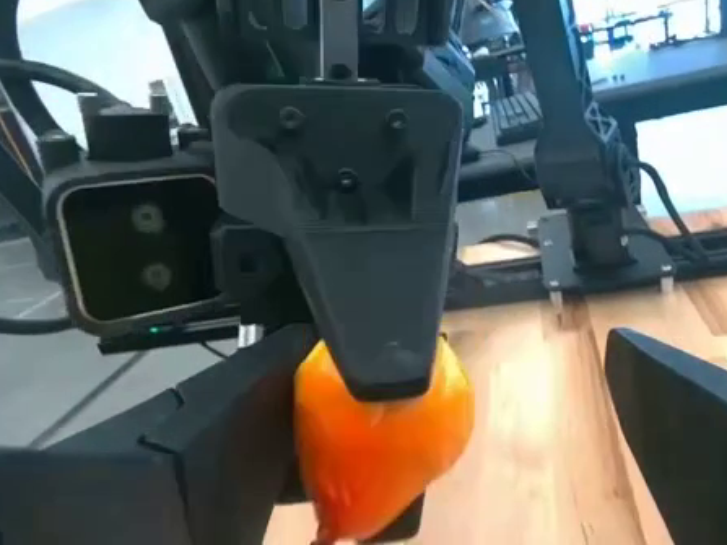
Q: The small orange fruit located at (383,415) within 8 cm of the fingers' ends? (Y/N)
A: Y
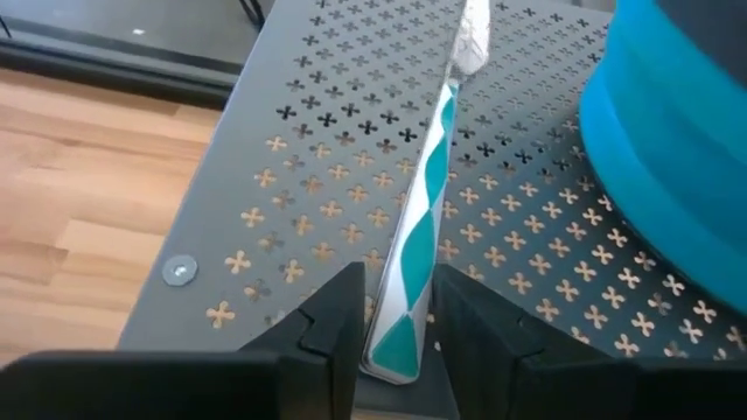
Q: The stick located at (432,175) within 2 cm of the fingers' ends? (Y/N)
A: N
